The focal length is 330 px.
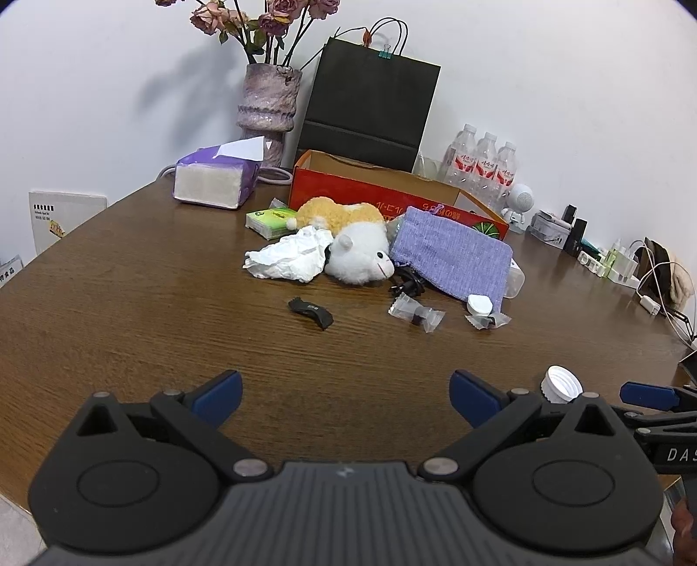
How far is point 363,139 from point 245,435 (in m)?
0.626

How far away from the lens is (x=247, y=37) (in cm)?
48.5

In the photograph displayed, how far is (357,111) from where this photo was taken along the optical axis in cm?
60.0

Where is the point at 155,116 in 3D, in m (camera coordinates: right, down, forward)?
(-0.504, -0.464, 0.656)

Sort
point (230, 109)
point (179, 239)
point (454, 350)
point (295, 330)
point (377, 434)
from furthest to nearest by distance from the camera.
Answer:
point (230, 109)
point (179, 239)
point (454, 350)
point (295, 330)
point (377, 434)

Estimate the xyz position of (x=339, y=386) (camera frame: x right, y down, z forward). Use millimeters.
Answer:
(-5, 60, 202)

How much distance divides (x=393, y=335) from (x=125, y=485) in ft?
0.759

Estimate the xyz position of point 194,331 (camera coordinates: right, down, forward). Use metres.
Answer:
(-0.107, 0.027, 0.210)

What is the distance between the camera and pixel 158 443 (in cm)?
6.0

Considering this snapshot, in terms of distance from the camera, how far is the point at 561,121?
2.242 ft

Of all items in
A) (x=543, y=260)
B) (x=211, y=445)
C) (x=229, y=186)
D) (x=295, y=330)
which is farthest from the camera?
(x=543, y=260)

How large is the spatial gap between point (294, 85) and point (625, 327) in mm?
807

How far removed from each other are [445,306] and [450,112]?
2.023 ft

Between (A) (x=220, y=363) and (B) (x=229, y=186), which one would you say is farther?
(B) (x=229, y=186)

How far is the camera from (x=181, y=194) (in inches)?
15.49

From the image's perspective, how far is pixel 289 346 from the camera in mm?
223

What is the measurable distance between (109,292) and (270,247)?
154mm

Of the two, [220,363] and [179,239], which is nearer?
[220,363]

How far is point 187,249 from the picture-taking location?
0.991 ft

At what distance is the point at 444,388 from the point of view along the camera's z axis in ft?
0.725

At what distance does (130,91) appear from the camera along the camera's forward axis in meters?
0.606

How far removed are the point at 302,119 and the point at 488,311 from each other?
0.630 m

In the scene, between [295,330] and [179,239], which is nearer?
[295,330]
